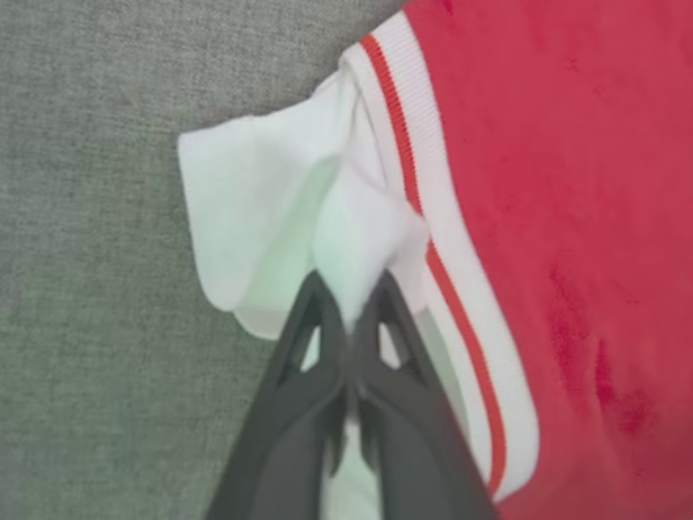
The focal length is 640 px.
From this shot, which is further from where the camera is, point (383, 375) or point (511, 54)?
point (511, 54)

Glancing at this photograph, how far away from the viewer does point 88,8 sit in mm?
140

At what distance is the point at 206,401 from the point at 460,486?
0.099 m

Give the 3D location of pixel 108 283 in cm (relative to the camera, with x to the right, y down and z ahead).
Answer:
(-5.3, 0.5, 14.6)

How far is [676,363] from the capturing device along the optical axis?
0.177 m

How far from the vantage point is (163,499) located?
0.508 feet

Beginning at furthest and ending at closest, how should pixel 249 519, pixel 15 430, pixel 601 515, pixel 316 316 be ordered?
pixel 601 515 > pixel 15 430 > pixel 316 316 > pixel 249 519

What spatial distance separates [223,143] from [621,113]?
112 mm

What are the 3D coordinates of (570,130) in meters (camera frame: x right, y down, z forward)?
(0.061, -0.035, 0.171)

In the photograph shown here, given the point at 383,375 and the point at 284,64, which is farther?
the point at 284,64

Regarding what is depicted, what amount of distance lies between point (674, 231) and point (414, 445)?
0.482 feet

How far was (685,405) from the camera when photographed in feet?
0.577

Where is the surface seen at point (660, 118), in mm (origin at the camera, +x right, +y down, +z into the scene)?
(92, -41, 182)

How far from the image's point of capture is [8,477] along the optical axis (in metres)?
0.145

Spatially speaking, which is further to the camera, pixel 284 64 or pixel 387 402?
pixel 284 64

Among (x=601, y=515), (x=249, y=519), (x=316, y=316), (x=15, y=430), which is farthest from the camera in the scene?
(x=601, y=515)

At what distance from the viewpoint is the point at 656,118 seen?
7.13 inches

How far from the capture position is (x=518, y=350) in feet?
0.523

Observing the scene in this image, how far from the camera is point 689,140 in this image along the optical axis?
0.609 ft

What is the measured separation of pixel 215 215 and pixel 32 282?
4.2 centimetres

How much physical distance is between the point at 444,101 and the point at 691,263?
92mm

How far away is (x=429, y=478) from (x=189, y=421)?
9.9 cm

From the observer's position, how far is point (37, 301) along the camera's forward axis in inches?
5.60
